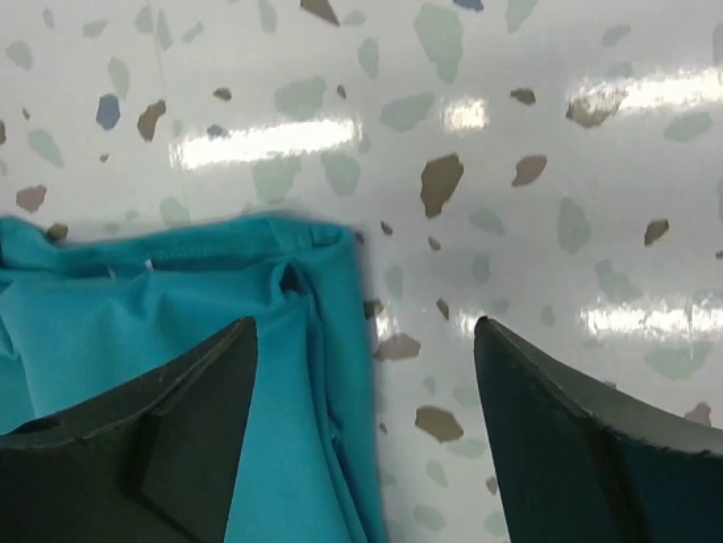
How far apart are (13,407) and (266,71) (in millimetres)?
207

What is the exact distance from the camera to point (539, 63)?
0.568 ft

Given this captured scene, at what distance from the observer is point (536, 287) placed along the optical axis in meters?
0.194

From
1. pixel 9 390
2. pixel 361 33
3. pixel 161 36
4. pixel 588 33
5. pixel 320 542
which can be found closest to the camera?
pixel 588 33

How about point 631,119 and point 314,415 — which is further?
point 314,415

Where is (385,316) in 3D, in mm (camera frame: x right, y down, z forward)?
(10, 19, 215)

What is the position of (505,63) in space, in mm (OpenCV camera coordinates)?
(49, -71, 176)

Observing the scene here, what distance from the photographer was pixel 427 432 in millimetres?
225

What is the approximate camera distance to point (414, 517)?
0.239 m

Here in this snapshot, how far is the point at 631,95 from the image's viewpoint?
0.551 feet

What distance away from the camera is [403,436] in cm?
22.9

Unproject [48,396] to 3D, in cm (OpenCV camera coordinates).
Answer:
(-12.4, 4.9, 20.6)

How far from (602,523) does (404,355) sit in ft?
0.492

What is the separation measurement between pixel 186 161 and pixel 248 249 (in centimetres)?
4.7

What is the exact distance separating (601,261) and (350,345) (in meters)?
0.102

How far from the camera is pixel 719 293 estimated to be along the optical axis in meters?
0.177

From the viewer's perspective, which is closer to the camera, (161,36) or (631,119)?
(631,119)

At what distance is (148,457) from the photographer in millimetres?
77

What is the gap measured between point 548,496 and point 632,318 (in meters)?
0.122

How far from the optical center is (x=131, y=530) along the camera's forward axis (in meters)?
0.072

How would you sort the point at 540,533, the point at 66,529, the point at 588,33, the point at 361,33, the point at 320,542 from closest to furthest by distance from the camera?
the point at 66,529
the point at 540,533
the point at 588,33
the point at 361,33
the point at 320,542

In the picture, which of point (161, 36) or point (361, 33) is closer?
point (361, 33)

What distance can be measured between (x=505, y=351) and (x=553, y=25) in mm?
117
